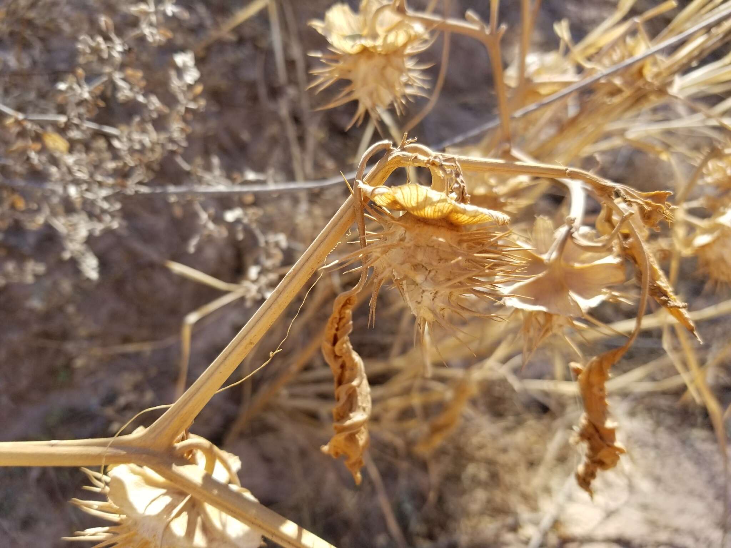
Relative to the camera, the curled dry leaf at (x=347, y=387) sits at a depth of 21.9cm.
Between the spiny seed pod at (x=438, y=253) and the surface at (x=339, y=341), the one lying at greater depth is the surface at (x=339, y=341).
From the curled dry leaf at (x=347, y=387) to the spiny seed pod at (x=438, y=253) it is 5.6cm.
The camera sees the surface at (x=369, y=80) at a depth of 25.0cm.
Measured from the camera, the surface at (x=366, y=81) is 25.0cm away.
